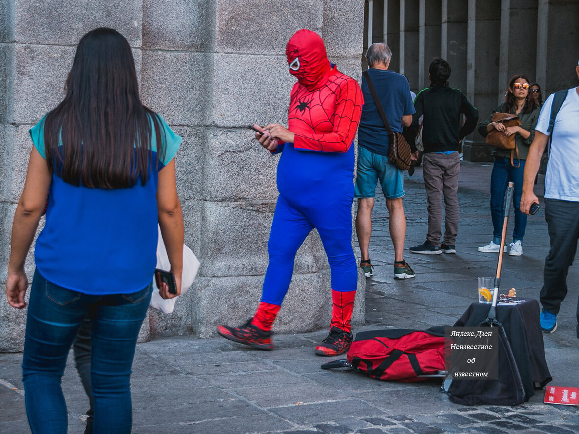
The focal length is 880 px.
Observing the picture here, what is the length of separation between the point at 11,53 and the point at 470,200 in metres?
10.4

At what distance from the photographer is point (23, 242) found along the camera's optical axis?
9.70ft

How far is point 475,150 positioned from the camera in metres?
22.8

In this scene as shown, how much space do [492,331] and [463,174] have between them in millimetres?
15453

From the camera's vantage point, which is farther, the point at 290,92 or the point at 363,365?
the point at 290,92

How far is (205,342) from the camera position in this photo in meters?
5.48

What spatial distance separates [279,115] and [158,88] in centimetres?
80

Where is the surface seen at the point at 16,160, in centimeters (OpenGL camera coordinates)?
(-159, 33, -514)

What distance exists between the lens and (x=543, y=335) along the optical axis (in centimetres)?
585

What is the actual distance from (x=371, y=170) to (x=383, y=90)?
0.69 m

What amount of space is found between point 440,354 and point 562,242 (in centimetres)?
147

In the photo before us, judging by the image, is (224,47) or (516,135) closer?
(224,47)

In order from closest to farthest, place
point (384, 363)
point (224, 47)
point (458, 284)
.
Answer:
1. point (384, 363)
2. point (224, 47)
3. point (458, 284)

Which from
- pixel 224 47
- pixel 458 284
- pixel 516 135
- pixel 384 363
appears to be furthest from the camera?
pixel 516 135

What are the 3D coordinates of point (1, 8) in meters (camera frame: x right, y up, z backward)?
(-1.70, 1.23, -5.17)

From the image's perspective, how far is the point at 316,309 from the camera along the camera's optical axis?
581 cm

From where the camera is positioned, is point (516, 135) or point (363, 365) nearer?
point (363, 365)

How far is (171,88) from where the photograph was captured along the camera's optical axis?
5.53m

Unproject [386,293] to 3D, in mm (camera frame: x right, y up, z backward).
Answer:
(792, -631, -7196)

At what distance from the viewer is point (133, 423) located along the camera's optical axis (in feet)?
12.6

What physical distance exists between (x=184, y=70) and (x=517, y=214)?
4.78 m

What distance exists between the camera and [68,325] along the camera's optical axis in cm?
290

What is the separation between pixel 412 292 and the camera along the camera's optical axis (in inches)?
286
